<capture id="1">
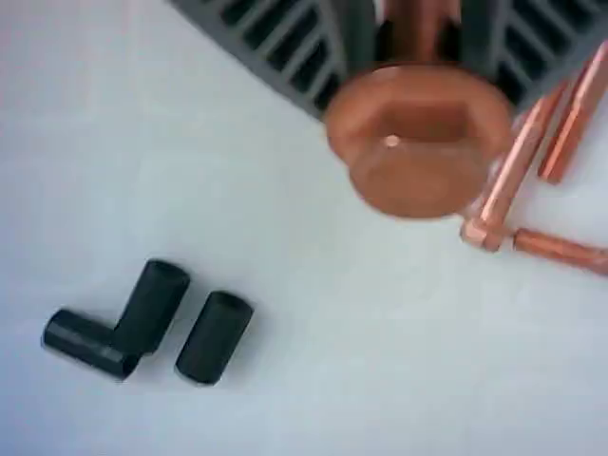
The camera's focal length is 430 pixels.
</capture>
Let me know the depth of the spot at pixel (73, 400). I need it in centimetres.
27.5cm.
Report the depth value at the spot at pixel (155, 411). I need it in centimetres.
27.8cm.
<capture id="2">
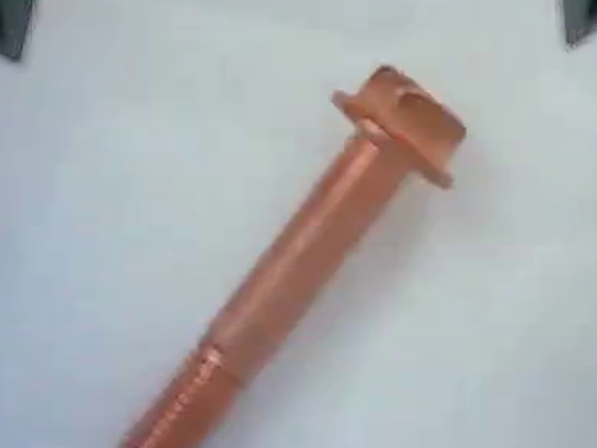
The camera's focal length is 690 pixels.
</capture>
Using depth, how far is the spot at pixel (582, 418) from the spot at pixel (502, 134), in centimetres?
9.7cm.
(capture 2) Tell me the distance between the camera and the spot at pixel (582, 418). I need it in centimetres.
23.2cm.
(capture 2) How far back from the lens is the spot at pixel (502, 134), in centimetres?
23.0cm.
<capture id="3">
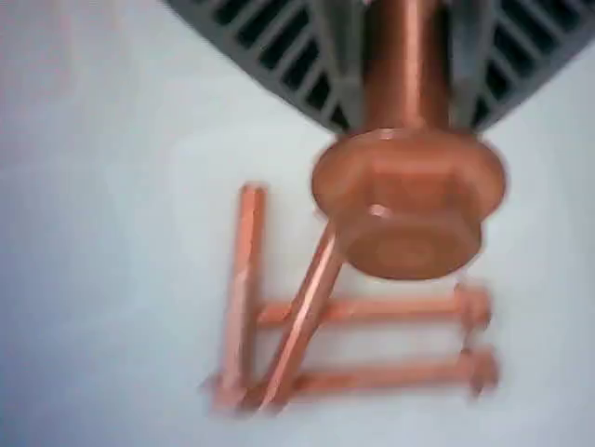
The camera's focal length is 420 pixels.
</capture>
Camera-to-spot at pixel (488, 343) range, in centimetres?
28.0cm.
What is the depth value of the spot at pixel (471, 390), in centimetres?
27.5cm.
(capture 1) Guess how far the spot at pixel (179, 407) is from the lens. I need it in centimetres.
28.0cm.
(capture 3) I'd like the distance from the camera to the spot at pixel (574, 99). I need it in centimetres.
29.1cm.
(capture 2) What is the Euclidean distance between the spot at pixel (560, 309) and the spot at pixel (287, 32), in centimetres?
13.1cm.
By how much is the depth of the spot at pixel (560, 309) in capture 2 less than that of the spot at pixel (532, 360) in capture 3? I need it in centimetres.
4.3cm.
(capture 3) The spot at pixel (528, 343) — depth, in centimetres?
27.6cm.
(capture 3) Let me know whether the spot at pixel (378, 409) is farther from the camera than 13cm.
Yes.
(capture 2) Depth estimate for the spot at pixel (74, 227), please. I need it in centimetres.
23.9cm.
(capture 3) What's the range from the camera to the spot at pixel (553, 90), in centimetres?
29.4cm.
